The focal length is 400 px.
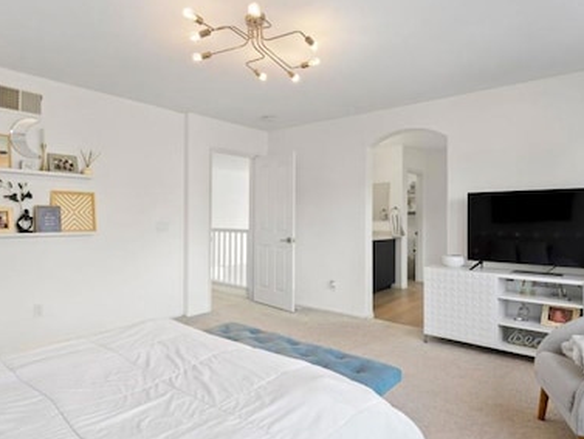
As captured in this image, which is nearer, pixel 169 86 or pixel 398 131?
pixel 169 86

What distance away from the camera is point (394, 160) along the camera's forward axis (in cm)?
670

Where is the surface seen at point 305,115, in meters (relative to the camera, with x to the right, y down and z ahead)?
(0.15, -1.25, 4.85)

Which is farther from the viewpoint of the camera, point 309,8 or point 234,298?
point 234,298

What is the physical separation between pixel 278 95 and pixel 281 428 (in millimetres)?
3370

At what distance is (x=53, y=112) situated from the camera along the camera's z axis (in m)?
3.51

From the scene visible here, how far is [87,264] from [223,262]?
343 cm

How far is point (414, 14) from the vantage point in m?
2.45

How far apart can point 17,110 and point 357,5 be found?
2.88 metres

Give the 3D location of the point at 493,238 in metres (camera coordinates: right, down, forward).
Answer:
(1.81, 0.17, 3.80)

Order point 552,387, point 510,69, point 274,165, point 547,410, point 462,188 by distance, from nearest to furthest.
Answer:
1. point 552,387
2. point 547,410
3. point 510,69
4. point 462,188
5. point 274,165

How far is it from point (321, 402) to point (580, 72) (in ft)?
12.0

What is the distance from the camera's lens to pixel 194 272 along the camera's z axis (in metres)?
4.71

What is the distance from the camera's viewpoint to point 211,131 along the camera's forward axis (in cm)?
488

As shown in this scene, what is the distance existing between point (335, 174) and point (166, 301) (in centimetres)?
251

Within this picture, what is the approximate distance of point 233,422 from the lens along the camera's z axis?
4.00 ft

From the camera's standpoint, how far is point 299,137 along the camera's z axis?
5394 millimetres

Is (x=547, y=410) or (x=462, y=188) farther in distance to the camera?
(x=462, y=188)

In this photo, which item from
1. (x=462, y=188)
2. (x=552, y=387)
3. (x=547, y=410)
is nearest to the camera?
(x=552, y=387)

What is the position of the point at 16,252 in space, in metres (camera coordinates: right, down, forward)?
(-2.34, 0.27, 3.29)

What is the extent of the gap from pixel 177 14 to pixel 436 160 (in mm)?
5908

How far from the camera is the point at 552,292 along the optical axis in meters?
3.56

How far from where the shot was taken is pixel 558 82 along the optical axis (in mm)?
3616
